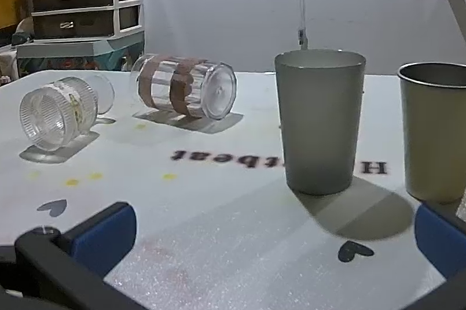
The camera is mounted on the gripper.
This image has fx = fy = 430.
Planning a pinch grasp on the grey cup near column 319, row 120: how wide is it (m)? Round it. 0.07
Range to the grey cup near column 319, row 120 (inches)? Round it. 14
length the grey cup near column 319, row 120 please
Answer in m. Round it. 0.13
